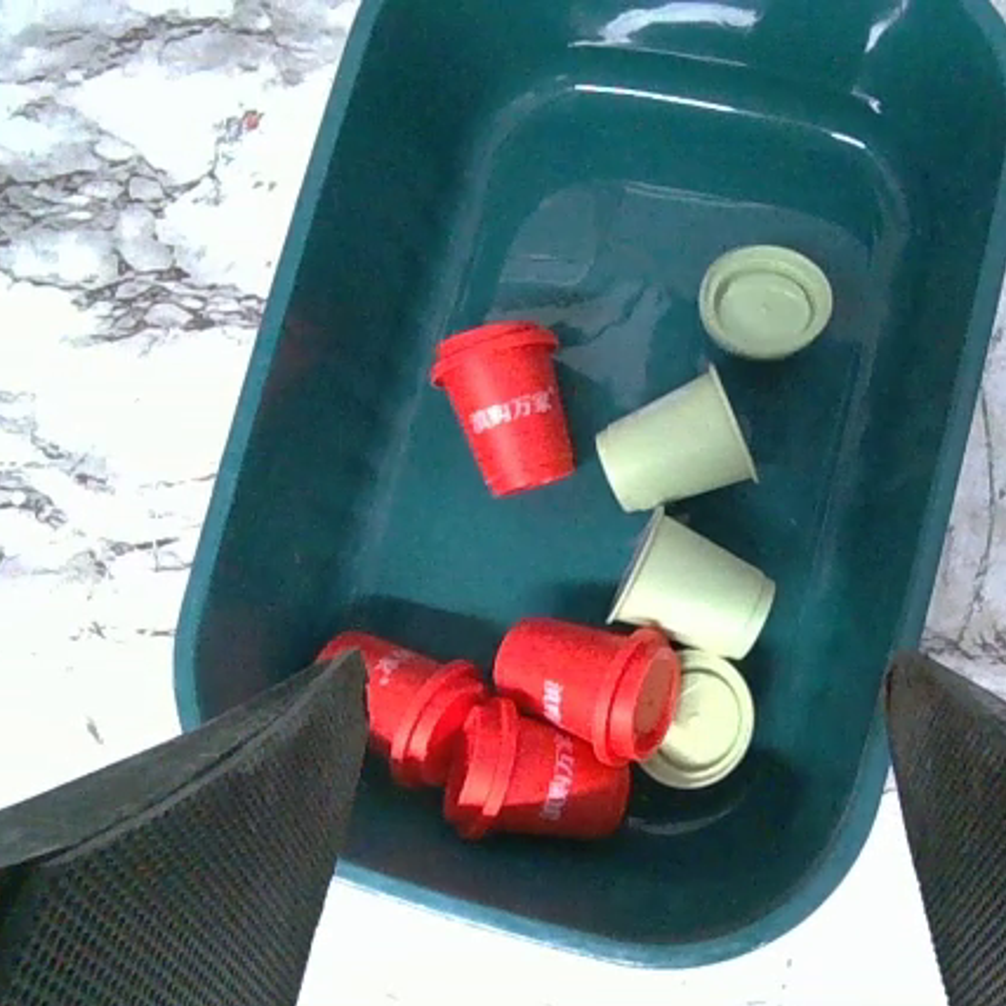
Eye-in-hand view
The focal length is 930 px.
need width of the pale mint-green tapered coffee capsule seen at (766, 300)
3.8 cm wide.
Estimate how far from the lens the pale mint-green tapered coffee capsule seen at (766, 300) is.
Maybe 26.7 cm.
